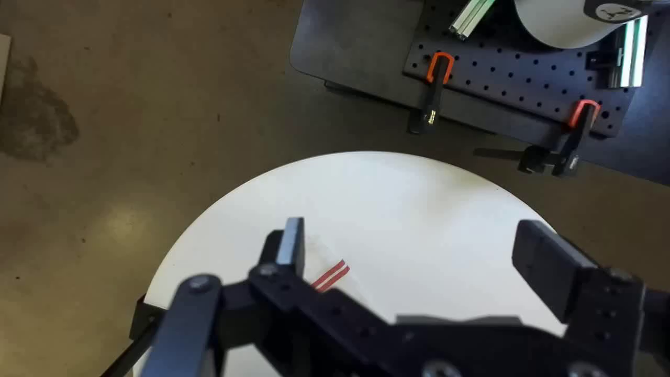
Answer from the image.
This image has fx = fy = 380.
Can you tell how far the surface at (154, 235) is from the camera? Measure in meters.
1.545 m.
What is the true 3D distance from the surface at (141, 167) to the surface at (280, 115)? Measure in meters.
0.589 m.
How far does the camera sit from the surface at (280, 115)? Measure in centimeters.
145.3 cm.
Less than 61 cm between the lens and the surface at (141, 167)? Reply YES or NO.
NO.
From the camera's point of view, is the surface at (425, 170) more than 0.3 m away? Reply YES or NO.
YES.
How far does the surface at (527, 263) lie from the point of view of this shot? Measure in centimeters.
15.2 cm.
